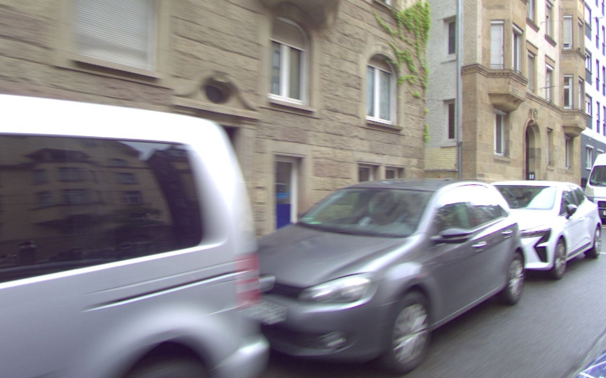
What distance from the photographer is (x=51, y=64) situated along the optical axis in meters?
5.43

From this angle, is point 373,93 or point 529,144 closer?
point 373,93

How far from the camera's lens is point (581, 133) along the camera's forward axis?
84.3 ft

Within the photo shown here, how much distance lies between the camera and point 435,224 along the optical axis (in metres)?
4.83

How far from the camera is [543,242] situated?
6289 millimetres

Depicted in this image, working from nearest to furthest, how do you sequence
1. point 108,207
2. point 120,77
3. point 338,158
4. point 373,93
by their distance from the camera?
point 108,207 < point 120,77 < point 338,158 < point 373,93

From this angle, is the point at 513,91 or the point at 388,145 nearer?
the point at 388,145

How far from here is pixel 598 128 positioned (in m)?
29.7

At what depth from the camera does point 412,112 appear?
12392 mm

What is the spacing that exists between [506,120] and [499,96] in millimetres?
2012

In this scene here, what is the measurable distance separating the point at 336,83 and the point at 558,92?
18566mm

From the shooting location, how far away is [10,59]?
5.01m

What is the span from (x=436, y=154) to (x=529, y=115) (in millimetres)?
6158

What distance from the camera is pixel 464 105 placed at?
53.3 feet

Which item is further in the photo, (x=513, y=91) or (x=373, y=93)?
(x=513, y=91)

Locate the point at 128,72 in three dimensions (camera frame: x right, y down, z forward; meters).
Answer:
(-2.75, -1.77, 6.16)

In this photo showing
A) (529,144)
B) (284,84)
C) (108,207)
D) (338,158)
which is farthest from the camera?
(529,144)

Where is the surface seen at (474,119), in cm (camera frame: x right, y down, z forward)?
(642, -253, 1597)

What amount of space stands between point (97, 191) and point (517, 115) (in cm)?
2008

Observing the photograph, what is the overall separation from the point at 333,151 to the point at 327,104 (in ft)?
3.55

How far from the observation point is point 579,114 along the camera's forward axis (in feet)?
79.2

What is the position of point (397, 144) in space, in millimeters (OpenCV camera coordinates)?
(2657, -1215, 11873)

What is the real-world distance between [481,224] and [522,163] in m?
16.6
